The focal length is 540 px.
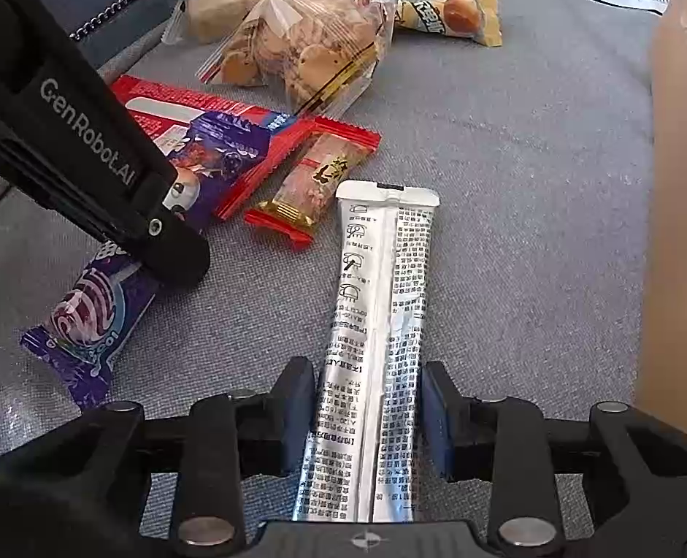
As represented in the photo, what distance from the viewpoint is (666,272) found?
0.573 feet

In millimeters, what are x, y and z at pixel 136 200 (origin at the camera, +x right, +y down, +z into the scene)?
(-46, -17, 113)

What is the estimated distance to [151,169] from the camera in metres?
0.11

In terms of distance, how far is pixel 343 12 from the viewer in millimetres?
238

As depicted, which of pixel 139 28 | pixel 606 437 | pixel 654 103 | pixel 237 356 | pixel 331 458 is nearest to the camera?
pixel 606 437

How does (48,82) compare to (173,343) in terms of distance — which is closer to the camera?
(48,82)

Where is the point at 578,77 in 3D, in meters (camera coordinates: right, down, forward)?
(0.135, -0.115, 0.277)

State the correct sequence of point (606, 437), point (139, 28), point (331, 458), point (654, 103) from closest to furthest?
point (606, 437)
point (331, 458)
point (654, 103)
point (139, 28)

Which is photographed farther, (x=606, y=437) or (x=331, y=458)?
(x=331, y=458)

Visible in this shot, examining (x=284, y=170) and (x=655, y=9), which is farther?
(x=655, y=9)

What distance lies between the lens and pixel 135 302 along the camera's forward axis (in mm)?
179

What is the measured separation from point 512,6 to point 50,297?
32.7 cm

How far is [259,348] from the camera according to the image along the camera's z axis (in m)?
0.18

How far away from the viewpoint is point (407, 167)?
234mm

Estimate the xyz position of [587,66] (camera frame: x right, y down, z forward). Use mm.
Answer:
(145, -126, 284)

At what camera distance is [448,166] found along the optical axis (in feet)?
0.77

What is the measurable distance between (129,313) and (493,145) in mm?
174

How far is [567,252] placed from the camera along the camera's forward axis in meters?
0.20

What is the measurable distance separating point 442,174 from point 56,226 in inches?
6.81

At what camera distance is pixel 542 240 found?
0.21 m

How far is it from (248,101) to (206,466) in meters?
0.22

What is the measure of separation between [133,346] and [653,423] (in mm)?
164

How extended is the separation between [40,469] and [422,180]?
0.19m
